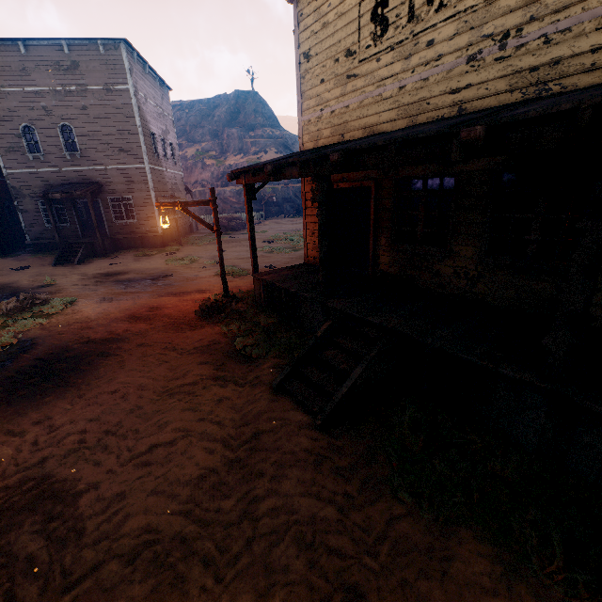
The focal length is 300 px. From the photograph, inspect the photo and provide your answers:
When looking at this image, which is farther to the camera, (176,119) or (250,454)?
(176,119)

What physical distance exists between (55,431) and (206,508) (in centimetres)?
291

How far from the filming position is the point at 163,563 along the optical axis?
9.12ft

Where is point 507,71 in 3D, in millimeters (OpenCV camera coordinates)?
(3076, -3426, 4484)

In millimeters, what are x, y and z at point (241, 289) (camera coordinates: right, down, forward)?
(-2144, -422, 10805)

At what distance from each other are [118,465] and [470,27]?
815cm

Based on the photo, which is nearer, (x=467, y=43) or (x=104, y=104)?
(x=467, y=43)

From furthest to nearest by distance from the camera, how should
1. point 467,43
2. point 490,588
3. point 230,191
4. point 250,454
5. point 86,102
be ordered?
point 230,191 > point 86,102 > point 467,43 > point 250,454 > point 490,588

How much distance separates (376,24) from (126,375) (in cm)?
845

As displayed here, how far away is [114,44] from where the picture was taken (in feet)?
52.7

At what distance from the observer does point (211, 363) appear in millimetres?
6098

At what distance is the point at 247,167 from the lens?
6820mm

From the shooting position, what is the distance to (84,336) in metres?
7.63

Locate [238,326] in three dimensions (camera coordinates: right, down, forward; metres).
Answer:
(-1.58, 0.65, 7.61)

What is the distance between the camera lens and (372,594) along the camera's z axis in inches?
98.4

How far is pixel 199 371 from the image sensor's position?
5.83m

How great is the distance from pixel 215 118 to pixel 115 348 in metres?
59.2

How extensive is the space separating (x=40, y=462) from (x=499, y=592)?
5.28 metres

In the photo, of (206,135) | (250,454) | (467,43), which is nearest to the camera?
(250,454)

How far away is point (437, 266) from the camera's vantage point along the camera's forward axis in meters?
6.13

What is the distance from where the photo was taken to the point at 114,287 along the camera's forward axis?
11727mm

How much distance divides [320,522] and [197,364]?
12.8ft

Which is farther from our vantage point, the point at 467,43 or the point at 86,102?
the point at 86,102
